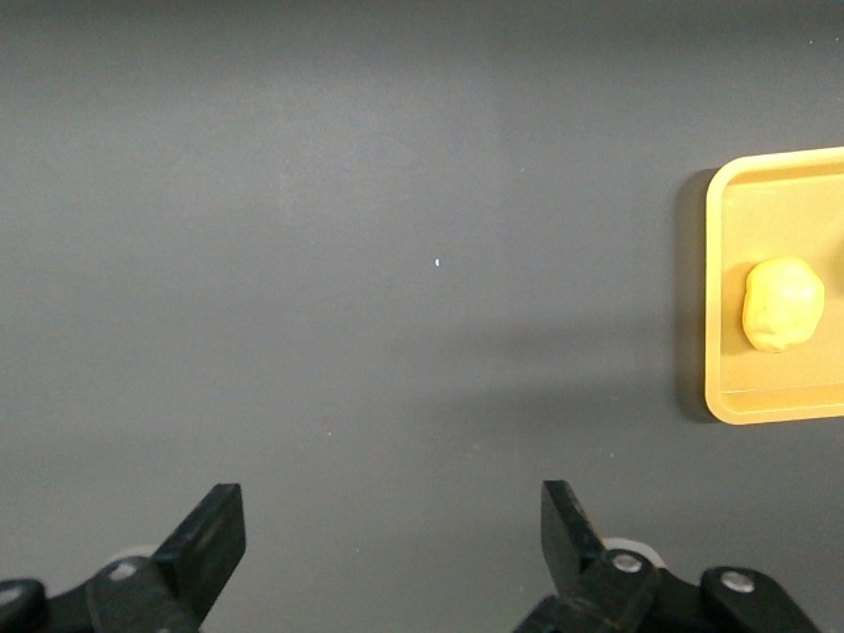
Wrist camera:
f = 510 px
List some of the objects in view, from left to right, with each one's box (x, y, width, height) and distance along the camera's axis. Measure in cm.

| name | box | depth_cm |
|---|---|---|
| yellow plastic tray | [706, 148, 138, 277] | 50.4 |
| yellow lemon | [742, 256, 82, 96] | 47.6 |

